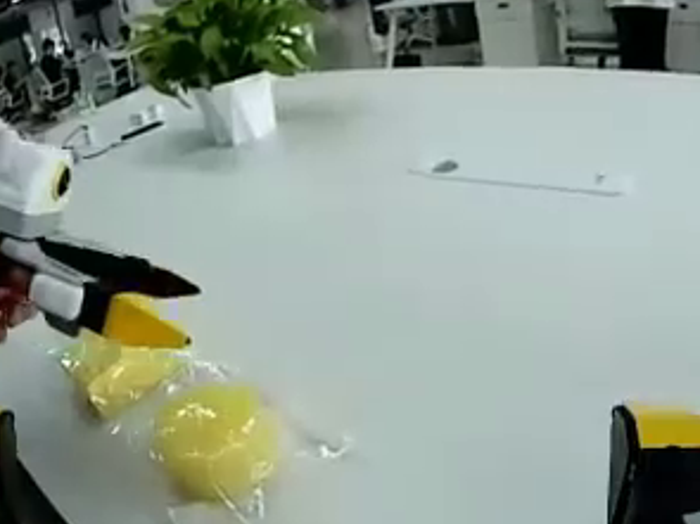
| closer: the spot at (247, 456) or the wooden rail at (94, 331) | No wooden rail in view |
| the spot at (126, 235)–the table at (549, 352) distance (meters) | 0.569 |
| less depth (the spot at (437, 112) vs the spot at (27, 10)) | spot at (437, 112) |
